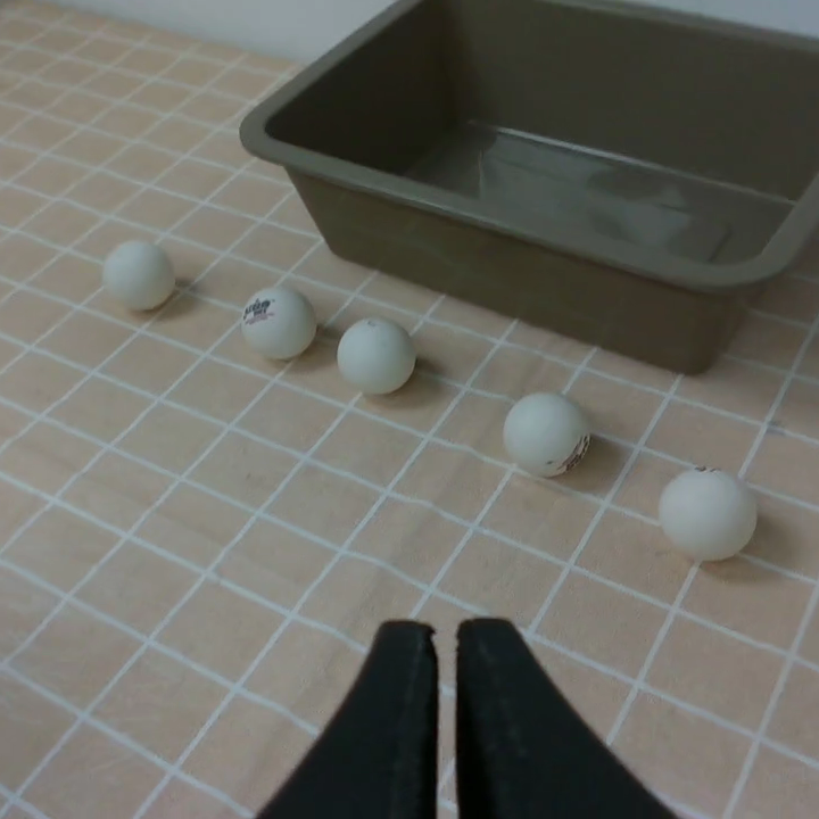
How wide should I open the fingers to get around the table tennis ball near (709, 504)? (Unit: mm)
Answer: 39
